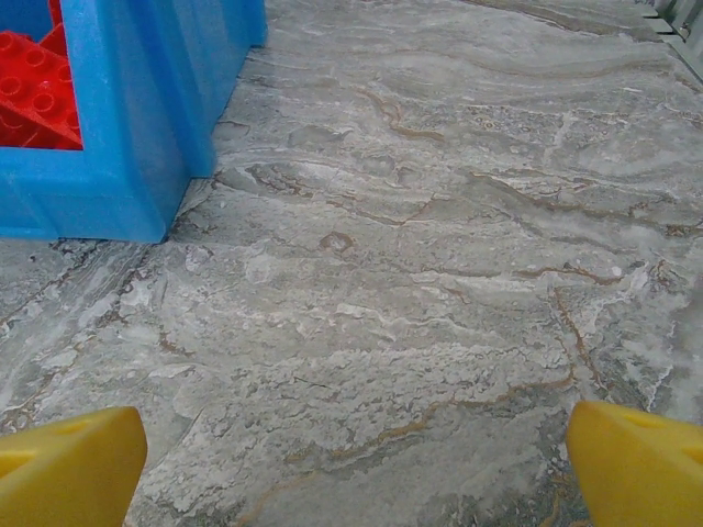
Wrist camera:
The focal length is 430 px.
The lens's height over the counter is 0.151 metres.
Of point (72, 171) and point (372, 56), point (72, 171) is higher.
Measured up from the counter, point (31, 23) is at 0.025 metres.
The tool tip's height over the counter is 0.055 metres.
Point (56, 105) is 0.048 metres above the counter.
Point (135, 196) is 0.045 metres above the counter.
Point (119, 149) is 0.063 metres above the counter.
